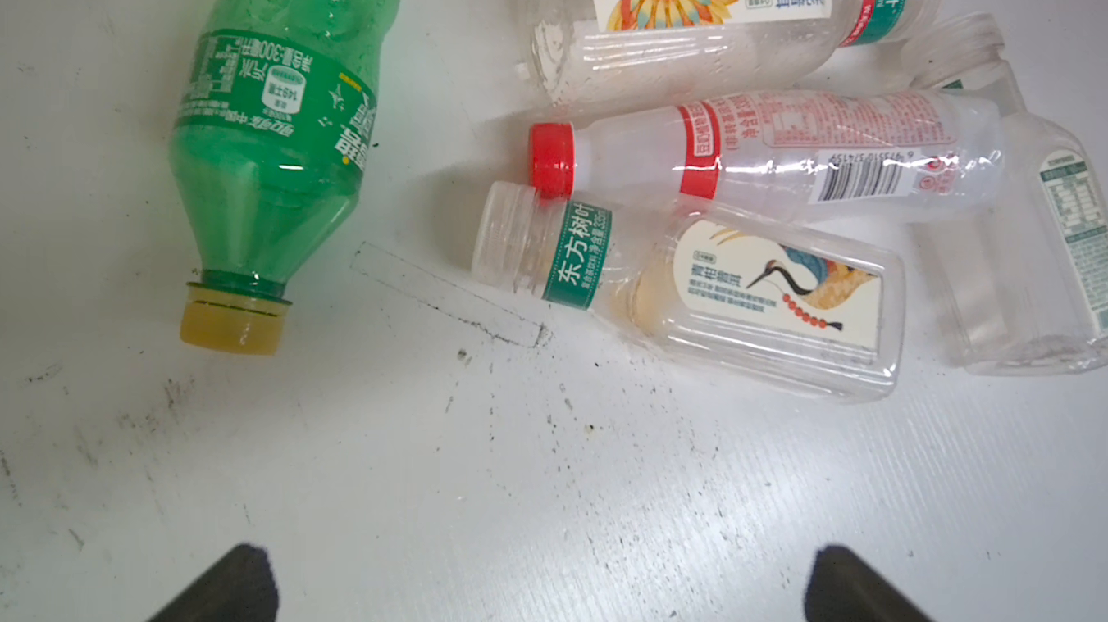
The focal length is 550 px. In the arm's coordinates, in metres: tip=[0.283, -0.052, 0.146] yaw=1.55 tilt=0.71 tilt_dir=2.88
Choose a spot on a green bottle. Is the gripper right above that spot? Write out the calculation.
Green bottle: pixel (284, 115)
Where the gripper would land: (468, 476)
Gap right in the picture ≈ -0.066 m
Gap up in the picture ≈ 0.111 m
Picture right, in the arm's axes = (cos(yaw), sin(yaw)) = (cos(1.55), sin(1.55)) = (0.021, 1.000)
Picture up, in the arm's axes = (-sin(yaw), cos(yaw)) = (-1.000, 0.021)
Move = gap right × picture right + gap up × picture up = -0.066 × (0.021, 1.000) + 0.111 × (-1.000, 0.021) = (-0.112, -0.064) m
New position = tip + move = (0.283, -0.052) + (-0.112, -0.064) = (0.171, -0.116) m
Length of the move = √((-0.112)² + (-0.064)²) = 0.129 m
Lined up (within 0.02 m)? 0.129 ≥ 0.02, so no
